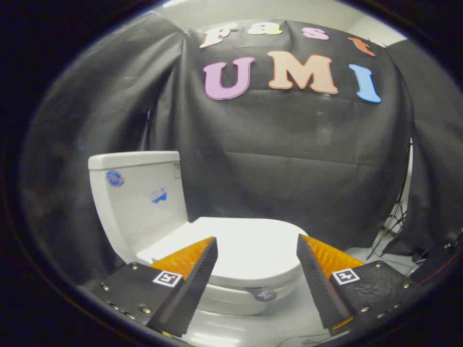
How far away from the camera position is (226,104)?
66.5 cm

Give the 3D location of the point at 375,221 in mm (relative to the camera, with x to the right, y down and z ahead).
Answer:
(711, 278, 516)

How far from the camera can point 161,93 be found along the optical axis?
740 mm

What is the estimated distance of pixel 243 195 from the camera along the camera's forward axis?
69.2 cm

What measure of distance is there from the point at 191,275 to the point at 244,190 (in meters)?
0.617

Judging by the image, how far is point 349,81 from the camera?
0.478 metres

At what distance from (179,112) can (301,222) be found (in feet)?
2.780

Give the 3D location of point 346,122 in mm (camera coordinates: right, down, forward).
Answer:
(480, -261, 516)

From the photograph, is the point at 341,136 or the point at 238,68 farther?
the point at 238,68

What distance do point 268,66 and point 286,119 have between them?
349 mm

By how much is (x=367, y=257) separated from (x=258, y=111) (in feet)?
3.401

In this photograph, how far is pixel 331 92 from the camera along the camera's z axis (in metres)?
0.512

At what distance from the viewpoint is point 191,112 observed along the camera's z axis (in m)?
0.721

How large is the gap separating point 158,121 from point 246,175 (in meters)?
0.571

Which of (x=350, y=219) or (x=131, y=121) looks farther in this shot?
(x=131, y=121)

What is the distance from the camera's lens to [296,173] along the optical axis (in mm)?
613

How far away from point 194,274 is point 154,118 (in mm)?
893

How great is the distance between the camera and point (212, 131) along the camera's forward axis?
2.286 feet

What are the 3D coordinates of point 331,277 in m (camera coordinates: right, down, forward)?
(0.053, 0.067, 0.056)

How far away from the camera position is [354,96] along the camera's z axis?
482 mm

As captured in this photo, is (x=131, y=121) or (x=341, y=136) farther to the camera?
(x=131, y=121)
